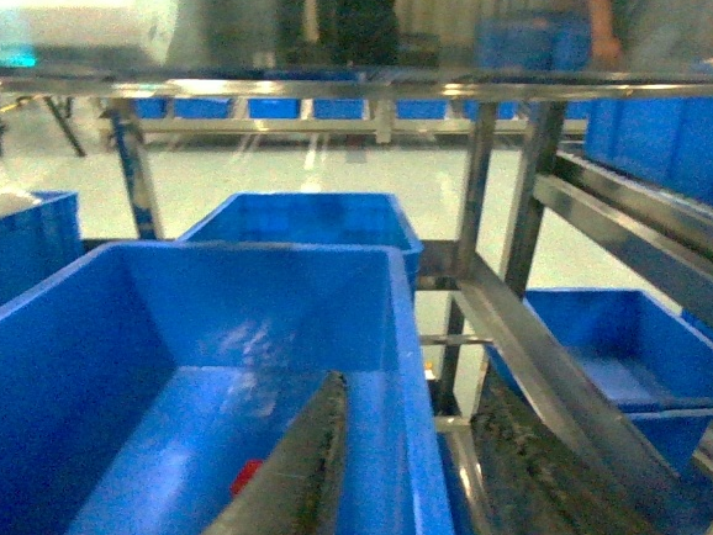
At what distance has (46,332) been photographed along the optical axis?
0.463m

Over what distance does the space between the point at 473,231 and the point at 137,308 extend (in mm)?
640

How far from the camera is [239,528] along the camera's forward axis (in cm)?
6.1

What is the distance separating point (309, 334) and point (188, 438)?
182mm

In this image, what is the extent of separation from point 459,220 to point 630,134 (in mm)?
332

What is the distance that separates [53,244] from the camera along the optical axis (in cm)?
91.7

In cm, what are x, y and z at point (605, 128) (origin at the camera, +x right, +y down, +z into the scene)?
(46.4, -25.9, 91.4)

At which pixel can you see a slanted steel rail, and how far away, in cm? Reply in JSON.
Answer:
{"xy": [577, 379], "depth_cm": 57.0}

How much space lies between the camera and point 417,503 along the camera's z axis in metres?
0.231

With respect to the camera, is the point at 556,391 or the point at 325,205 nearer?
the point at 556,391

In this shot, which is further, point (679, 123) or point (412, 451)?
point (679, 123)

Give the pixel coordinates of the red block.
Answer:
[244, 475]

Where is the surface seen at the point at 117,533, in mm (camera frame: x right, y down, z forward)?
(-203, 227, 415)

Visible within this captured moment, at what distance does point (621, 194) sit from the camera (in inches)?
27.00

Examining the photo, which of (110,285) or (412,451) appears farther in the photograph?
(110,285)

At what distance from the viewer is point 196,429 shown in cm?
53.6

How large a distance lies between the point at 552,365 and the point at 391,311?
0.302m

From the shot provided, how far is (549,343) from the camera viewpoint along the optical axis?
2.147 feet

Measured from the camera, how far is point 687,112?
2.302ft
